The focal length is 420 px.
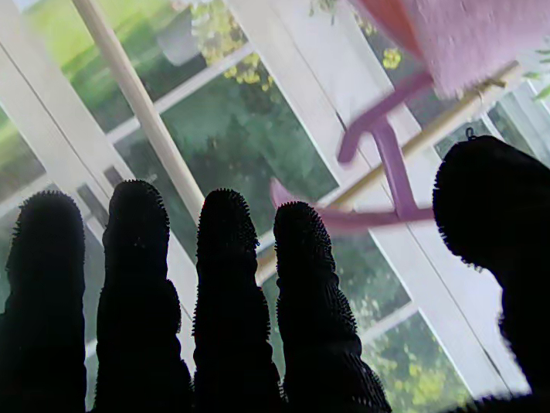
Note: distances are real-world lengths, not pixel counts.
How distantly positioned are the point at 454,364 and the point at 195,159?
470 mm

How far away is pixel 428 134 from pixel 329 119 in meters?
0.193

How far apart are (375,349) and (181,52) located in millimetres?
482

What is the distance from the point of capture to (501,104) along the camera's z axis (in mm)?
593

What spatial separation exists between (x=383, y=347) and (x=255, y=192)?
0.939 ft

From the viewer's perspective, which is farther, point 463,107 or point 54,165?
point 54,165

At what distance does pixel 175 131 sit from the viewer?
1.761 ft

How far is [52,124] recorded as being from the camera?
0.518 m

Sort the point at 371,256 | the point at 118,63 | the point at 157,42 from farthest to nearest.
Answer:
1. the point at 371,256
2. the point at 157,42
3. the point at 118,63

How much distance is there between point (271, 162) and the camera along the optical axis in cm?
55.6

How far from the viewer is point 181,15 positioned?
511mm

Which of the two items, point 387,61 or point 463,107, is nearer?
point 463,107

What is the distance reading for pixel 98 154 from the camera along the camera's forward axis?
533 millimetres

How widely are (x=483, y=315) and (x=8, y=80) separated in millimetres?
715

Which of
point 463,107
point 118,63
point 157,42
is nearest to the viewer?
point 118,63

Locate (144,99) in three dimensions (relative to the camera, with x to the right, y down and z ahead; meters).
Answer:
(-0.097, -0.080, 0.305)

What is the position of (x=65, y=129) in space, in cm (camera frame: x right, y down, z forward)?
(-26.9, -9.9, 52.2)

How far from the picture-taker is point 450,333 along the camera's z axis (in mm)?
627

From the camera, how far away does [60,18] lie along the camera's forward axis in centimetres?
49.6

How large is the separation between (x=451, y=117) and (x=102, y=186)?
16.50 inches

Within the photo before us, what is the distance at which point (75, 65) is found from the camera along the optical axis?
1.667ft

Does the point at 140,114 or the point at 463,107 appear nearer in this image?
the point at 140,114

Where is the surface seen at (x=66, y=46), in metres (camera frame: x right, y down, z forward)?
(-0.261, -0.200, 0.503)
